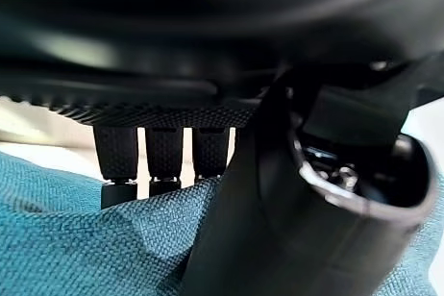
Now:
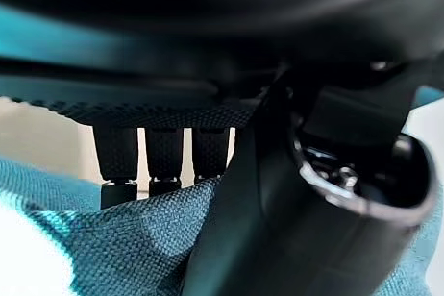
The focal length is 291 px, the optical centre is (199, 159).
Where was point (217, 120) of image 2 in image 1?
on the gripper
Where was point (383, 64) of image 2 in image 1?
on the gripper
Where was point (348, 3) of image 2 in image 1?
on the gripper
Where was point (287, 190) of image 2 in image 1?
on the gripper
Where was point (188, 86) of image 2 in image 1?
on the gripper
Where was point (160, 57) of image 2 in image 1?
on the gripper
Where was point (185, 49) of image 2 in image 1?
on the gripper
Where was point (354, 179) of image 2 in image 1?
on the gripper
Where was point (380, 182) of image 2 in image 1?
on the gripper
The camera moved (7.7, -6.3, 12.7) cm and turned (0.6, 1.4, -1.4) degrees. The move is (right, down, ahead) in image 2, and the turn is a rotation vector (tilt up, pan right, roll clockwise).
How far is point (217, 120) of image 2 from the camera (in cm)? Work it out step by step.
In image 1: it moves with the camera, so can't triangulate
Depth ≈ 9.2 cm
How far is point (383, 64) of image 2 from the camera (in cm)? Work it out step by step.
In image 1: it moves with the camera, so can't triangulate
Depth ≈ 6.2 cm
